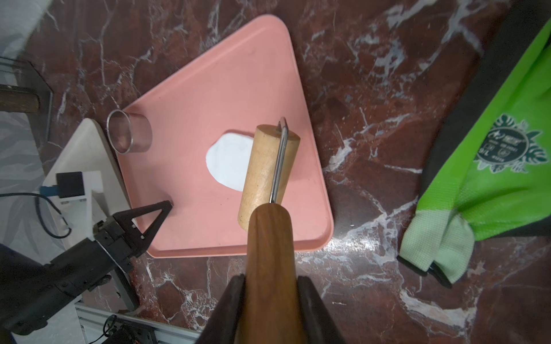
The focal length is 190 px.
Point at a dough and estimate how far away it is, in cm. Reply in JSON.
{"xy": [228, 154], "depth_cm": 27.9}
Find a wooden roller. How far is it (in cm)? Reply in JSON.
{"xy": [259, 178], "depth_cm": 16.6}
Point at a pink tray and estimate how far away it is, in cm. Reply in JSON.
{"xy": [234, 91], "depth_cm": 26.6}
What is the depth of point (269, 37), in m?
0.234
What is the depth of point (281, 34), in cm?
22.6
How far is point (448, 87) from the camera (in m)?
0.177
